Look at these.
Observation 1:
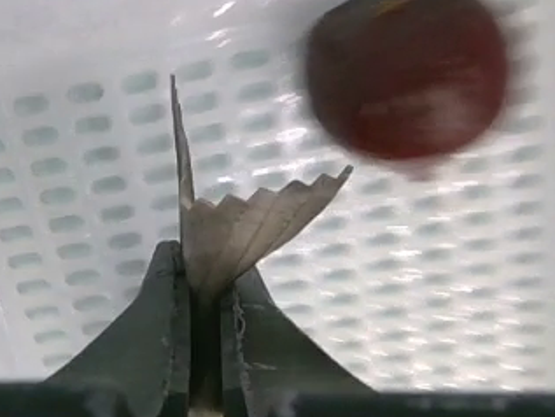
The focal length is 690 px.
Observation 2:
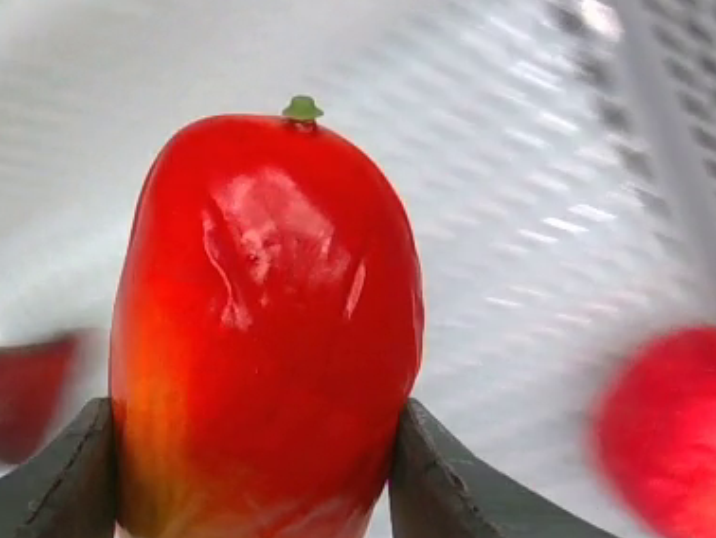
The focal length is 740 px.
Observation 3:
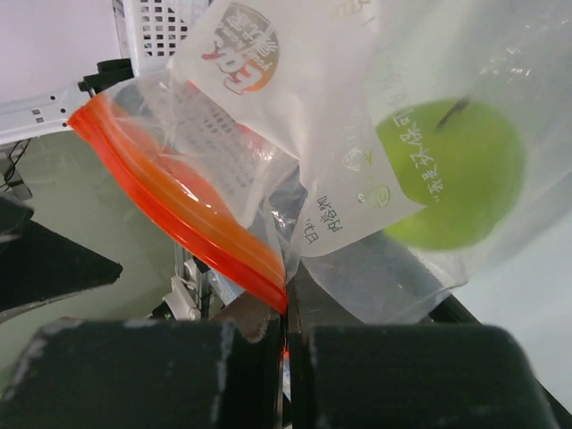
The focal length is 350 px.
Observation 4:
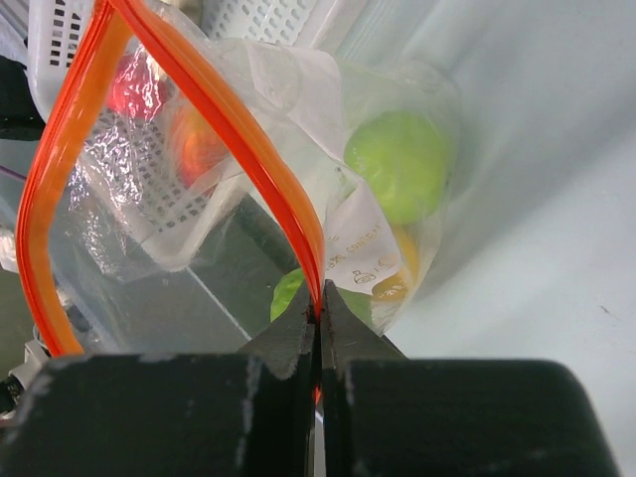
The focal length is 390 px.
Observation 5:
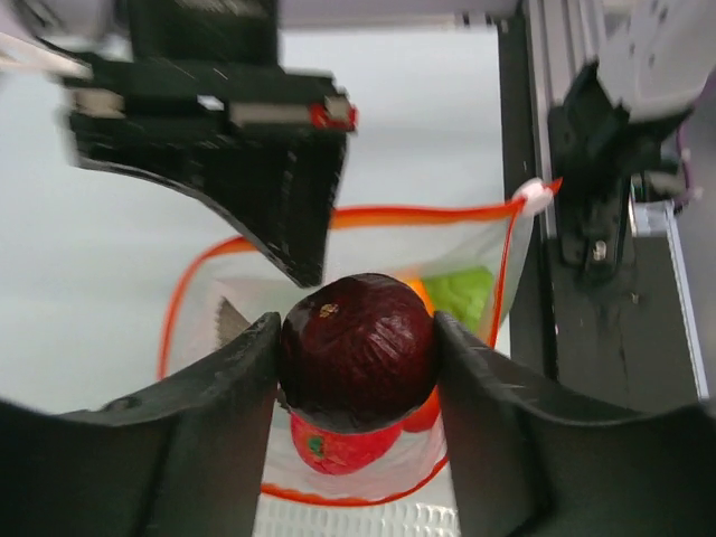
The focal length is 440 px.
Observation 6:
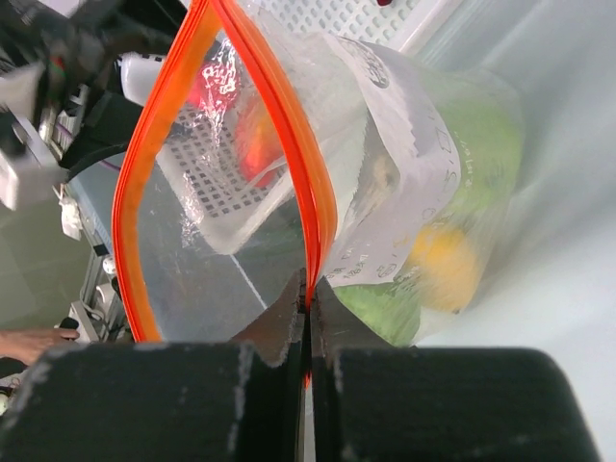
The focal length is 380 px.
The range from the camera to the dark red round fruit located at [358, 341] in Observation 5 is 11.7 centimeters.
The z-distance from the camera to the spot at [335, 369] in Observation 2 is 11.6 centimeters.
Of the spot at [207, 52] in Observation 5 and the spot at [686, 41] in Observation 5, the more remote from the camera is the spot at [686, 41] in Observation 5.
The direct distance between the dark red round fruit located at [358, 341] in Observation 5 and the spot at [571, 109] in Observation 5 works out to 35.2 centimeters.
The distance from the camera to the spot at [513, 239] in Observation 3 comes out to 25.6 centimeters.
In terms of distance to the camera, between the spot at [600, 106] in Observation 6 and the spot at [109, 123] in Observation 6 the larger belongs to the spot at [109, 123] in Observation 6.
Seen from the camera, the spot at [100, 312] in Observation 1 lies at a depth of 21.0 centimeters.
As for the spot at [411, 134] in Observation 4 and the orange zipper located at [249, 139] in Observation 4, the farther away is the spot at [411, 134] in Observation 4.
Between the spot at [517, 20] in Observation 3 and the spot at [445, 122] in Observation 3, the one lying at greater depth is the spot at [445, 122] in Observation 3.
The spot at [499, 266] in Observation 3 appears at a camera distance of 27.3 centimeters.
